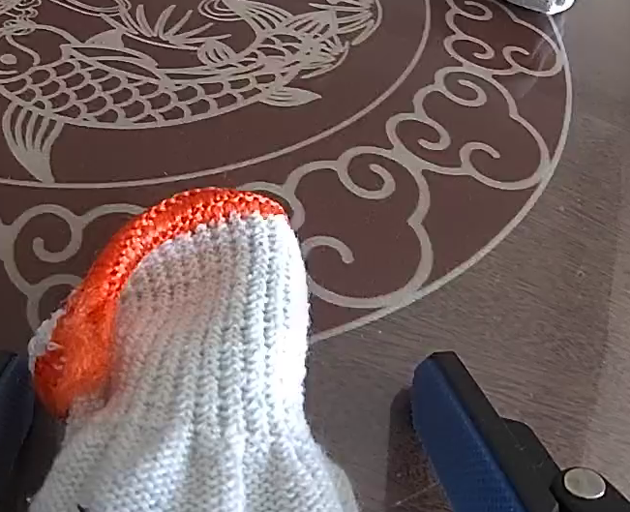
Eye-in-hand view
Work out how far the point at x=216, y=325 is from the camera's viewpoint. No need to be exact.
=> 9 cm
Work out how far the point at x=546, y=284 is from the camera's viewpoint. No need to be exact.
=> 15 cm
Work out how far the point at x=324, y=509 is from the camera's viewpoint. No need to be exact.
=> 7 cm
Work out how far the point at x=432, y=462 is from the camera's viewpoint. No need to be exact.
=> 11 cm
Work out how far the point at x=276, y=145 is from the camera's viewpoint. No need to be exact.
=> 16 cm
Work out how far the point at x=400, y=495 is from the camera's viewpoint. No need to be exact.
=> 11 cm
